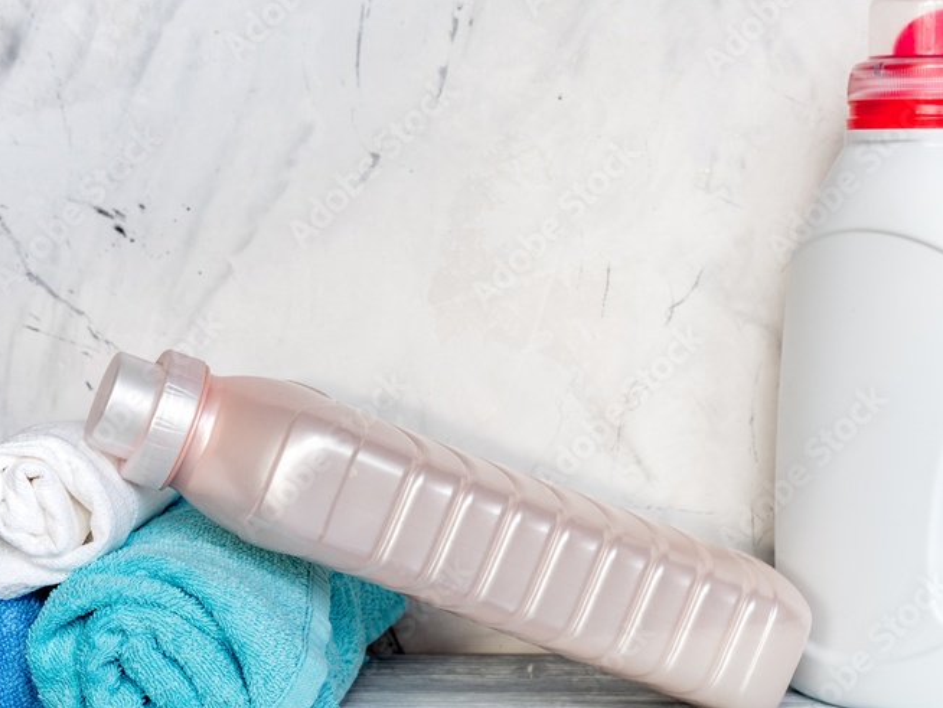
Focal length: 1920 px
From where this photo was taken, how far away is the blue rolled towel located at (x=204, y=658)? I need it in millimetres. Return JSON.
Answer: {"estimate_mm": 682}
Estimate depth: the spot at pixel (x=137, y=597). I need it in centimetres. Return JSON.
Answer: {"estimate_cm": 69}
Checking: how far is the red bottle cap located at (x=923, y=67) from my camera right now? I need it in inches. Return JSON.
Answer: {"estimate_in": 29}
